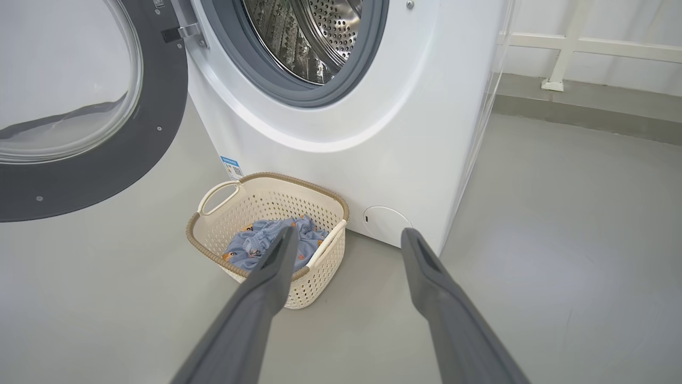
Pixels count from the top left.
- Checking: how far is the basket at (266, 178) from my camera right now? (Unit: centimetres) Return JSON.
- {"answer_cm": 58.0}
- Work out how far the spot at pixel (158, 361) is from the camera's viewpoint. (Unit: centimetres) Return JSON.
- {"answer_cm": 43.0}
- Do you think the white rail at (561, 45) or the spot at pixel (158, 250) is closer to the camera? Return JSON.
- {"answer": "spot at pixel (158, 250)"}
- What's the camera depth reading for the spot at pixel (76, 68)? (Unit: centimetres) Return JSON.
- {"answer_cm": 36.6}
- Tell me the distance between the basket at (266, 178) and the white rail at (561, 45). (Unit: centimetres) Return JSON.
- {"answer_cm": 100.7}
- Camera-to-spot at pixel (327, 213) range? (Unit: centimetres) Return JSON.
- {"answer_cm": 53.5}
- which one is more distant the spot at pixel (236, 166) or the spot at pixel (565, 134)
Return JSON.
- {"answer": "spot at pixel (565, 134)"}
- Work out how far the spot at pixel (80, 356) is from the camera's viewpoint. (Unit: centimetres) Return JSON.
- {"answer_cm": 44.5}
